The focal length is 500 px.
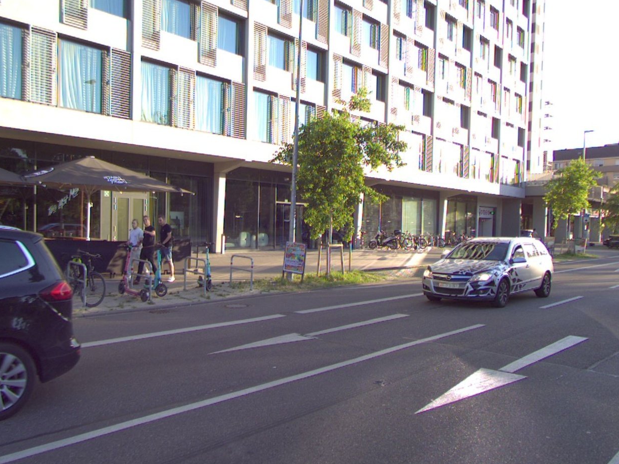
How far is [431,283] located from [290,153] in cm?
719

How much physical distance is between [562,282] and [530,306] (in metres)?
6.19

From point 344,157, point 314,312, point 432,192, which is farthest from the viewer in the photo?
point 432,192

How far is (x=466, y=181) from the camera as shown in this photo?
39.1 m

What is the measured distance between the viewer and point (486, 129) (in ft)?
139

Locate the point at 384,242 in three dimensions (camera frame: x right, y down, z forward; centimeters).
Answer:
(462, 64, 3255)

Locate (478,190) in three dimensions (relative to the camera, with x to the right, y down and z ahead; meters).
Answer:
(13.56, -3.27, 42.99)

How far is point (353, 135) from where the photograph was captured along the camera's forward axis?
15.4 meters

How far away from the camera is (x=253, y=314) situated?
9522 millimetres

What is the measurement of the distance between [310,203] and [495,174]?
3217 centimetres

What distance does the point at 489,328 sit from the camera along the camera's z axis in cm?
848

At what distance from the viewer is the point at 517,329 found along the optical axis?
8465 millimetres

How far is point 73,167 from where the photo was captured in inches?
548

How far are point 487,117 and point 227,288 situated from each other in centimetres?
3484

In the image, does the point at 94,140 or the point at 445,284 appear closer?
the point at 445,284

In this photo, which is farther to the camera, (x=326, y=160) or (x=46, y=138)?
(x=46, y=138)

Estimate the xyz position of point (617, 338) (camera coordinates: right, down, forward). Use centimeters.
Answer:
(437, 147, 784)

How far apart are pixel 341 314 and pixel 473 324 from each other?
228 cm

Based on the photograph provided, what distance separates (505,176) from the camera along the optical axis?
4581 cm

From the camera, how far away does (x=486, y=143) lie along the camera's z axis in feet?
137

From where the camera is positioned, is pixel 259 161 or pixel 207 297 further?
pixel 259 161

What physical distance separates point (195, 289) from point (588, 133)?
35.3 meters

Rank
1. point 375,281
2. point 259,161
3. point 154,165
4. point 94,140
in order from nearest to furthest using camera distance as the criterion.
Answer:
point 375,281, point 94,140, point 154,165, point 259,161
